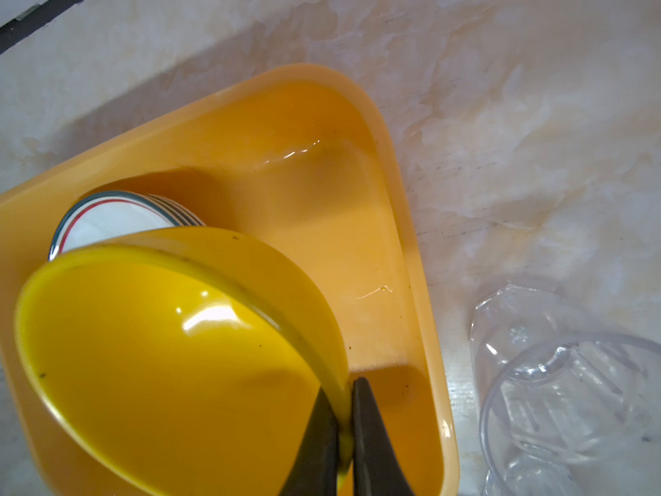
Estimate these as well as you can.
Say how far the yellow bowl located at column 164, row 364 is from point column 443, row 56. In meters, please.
About 0.228 meters
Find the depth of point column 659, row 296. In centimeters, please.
About 15.8 centimeters
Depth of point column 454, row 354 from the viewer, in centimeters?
About 20.3 centimeters
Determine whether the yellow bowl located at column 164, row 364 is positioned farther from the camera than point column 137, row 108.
No
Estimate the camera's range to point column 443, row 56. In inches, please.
About 6.9 inches
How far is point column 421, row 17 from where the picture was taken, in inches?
About 6.9 inches
